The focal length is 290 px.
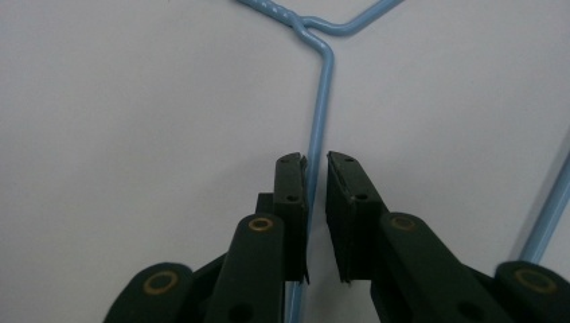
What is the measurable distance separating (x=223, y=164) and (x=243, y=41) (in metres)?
0.053

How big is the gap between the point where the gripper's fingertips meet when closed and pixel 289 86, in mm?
39

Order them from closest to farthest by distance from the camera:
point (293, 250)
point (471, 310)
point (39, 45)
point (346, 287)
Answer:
1. point (471, 310)
2. point (293, 250)
3. point (346, 287)
4. point (39, 45)

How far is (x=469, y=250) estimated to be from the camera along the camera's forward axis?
0.103m

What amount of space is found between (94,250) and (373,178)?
0.356 feet

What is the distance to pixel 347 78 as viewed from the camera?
0.384 ft

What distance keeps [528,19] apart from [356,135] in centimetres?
8.6

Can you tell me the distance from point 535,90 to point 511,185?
39 millimetres

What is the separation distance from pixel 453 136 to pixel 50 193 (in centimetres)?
15.9

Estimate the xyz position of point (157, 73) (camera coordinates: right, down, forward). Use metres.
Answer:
(-0.053, -0.037, 0.122)

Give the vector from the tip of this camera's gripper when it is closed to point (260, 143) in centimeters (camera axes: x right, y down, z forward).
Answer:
(-1.9, -1.5, 0.0)

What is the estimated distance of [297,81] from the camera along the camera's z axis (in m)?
0.118

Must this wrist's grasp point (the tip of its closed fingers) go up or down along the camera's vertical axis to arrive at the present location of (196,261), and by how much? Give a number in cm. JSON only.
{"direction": "down", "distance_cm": 2.9}

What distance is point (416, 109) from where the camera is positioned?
11.3 cm

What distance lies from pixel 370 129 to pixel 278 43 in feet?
0.170

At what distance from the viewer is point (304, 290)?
0.103 m

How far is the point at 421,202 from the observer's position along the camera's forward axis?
0.107m

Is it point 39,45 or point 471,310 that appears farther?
point 39,45

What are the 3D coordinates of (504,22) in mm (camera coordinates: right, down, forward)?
(90, -57, 118)

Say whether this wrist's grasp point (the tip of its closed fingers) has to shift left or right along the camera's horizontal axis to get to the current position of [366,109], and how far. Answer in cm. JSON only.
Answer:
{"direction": "right", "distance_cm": 2.2}

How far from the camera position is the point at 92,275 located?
0.354 ft

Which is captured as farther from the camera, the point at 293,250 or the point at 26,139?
the point at 26,139

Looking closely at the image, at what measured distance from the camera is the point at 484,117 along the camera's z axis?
11.1 cm

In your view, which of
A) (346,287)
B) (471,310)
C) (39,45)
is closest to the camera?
(471,310)

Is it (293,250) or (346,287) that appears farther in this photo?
(346,287)

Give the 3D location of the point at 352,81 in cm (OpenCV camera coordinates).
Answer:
(2.7, -3.2, 11.7)

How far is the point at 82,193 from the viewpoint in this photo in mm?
114
